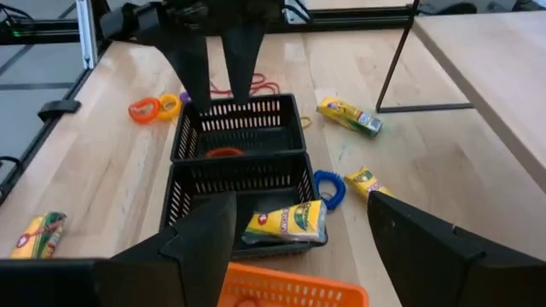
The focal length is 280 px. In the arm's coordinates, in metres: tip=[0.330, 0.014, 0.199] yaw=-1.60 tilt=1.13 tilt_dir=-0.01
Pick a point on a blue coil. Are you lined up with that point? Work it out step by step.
Blue coil: pixel (328, 189)
Where the gripper would land if lowered vertically: below the image
Error right in the image ≈ 0.051 m
Error up in the image ≈ 0.148 m
Image right, in the arm's axes = (cos(yaw), sin(yaw)) = (cos(-1.60), sin(-1.60)) = (-0.029, -1.000)
Image up, in the arm's axes = (-sin(yaw), cos(yaw)) = (1.000, -0.029)
Move = error right × image right + error up × image up = 0.051 × (-0.029, -1.000) + 0.148 × (1.000, -0.029) = (0.147, -0.055) m
Target = tip + move = (0.330, 0.014) + (0.147, -0.055) = (0.477, -0.041) m
Distance to move = √(0.147² + (-0.055)²) = 0.157 m
Lined up (within 0.02 m)? 0.157 ≥ 0.02, so no
